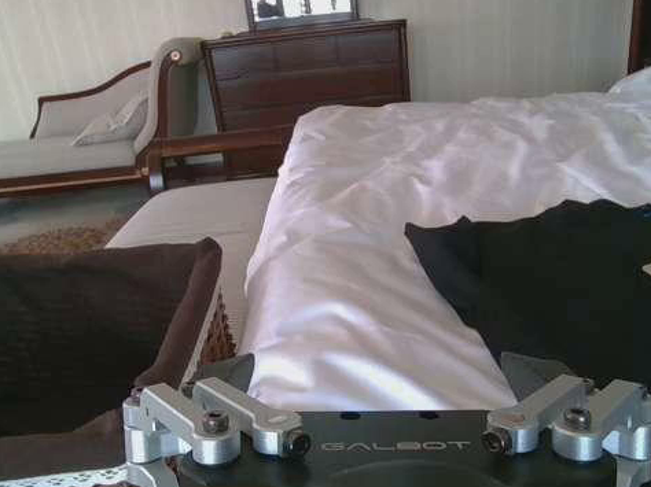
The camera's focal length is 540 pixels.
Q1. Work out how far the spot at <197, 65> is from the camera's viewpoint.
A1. About 3.17 metres.

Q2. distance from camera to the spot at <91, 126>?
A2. About 3.03 metres.

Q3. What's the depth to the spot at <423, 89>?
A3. About 3.56 metres.

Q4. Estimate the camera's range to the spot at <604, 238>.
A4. About 0.57 metres.

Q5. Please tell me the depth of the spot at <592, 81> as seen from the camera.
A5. About 3.55 metres.

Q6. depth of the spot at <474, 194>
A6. About 0.78 metres.

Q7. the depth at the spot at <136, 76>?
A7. About 3.35 metres.

